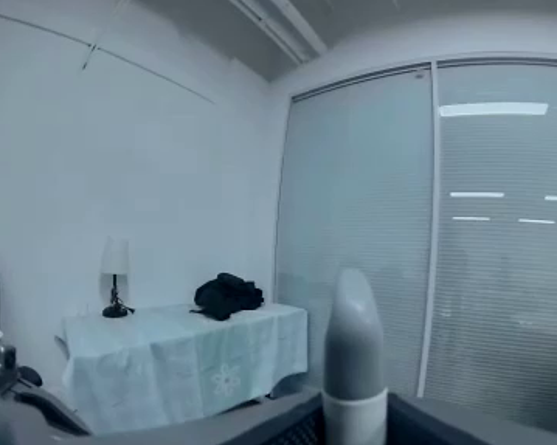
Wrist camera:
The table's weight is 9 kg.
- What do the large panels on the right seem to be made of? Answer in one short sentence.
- They seem to be made of glass.
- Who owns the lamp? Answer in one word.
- Unknown
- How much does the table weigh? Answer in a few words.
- It weighs 9 kg.
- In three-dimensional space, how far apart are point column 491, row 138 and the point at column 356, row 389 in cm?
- 139.5 centimeters
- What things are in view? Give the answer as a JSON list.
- ["lamp", "table", "tablecloth", "dark bundle", "wall", "partition panels", "rounded grey and white object"]
